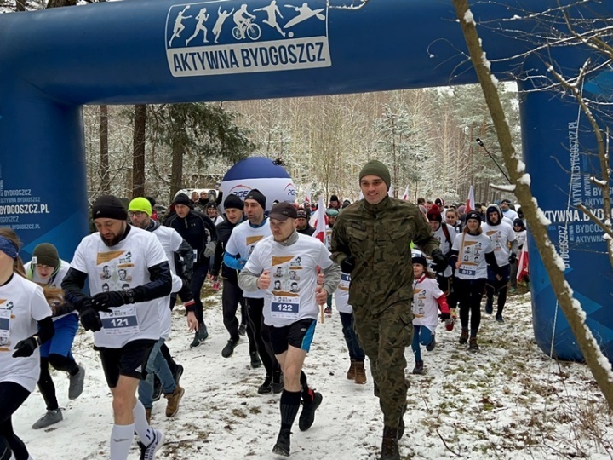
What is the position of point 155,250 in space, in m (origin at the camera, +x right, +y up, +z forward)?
(-1.04, -0.14, 4.45)

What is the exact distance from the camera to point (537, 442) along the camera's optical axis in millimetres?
4954

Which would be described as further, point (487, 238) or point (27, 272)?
point (487, 238)

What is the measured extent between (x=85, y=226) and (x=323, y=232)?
3488mm

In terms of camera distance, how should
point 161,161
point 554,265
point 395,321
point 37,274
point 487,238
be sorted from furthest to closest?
point 161,161
point 487,238
point 37,274
point 395,321
point 554,265

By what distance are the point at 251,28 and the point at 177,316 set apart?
15.8ft

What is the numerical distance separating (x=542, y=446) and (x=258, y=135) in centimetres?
4965

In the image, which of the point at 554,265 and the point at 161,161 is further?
the point at 161,161

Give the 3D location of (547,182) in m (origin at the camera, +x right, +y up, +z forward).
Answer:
(2.55, 0.50, 7.07)

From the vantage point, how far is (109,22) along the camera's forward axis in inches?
327

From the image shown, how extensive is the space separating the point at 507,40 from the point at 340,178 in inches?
1835

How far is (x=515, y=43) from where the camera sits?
23.1 feet

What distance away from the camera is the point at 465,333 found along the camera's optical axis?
8.67 meters

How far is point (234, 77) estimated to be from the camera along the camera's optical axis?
815cm

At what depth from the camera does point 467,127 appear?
56.5 meters

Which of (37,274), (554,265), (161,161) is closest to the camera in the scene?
(554,265)

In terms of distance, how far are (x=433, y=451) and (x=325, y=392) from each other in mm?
1744

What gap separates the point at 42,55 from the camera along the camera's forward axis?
8.53m

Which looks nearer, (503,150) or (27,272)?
(503,150)

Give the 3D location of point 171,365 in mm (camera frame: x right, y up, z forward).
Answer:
(-1220, -1220, 5872)

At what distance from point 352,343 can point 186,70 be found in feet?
13.0

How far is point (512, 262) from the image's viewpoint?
10.5 m

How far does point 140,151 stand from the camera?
55.5ft
